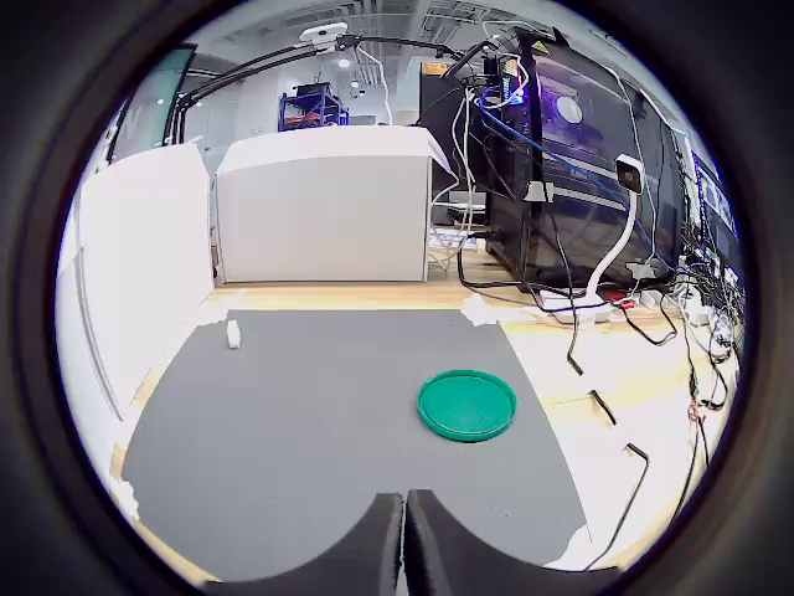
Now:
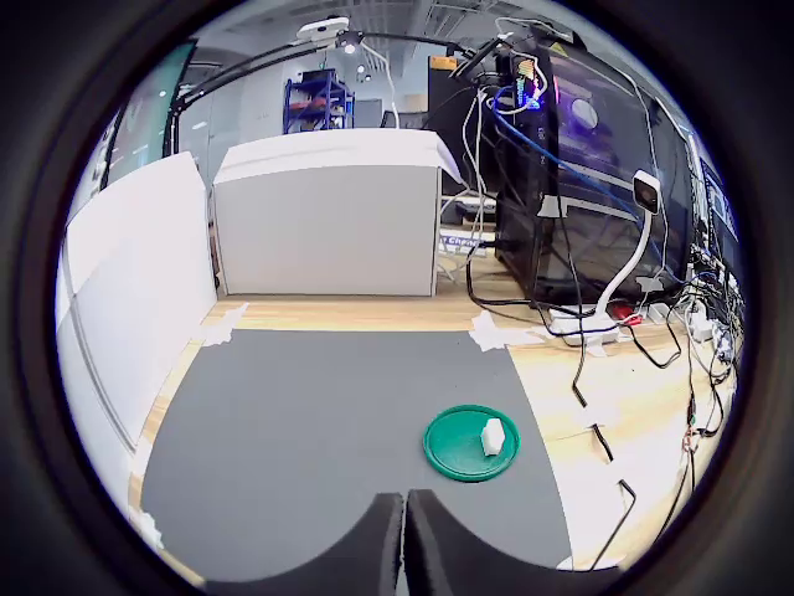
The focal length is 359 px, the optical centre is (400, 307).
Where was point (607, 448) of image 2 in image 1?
[609, 413]
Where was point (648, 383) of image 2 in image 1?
[645, 358]
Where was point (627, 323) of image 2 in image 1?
[619, 306]
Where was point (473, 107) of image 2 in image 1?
[461, 107]
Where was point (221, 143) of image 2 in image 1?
[216, 155]
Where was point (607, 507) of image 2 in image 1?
[618, 471]
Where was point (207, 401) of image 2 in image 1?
[200, 372]
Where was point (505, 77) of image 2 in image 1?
[492, 78]
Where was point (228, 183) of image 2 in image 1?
[231, 173]
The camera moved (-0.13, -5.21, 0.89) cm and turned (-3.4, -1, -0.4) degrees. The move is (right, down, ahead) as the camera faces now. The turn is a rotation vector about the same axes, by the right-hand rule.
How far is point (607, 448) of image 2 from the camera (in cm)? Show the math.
In image 1: (609, 413)
Lens distortion: too large to triangulate
Depth by eye ≈ 24.3 cm
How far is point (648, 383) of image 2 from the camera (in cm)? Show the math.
In image 1: (645, 358)
Lens distortion: too large to triangulate
Depth by eye ≈ 32.2 cm
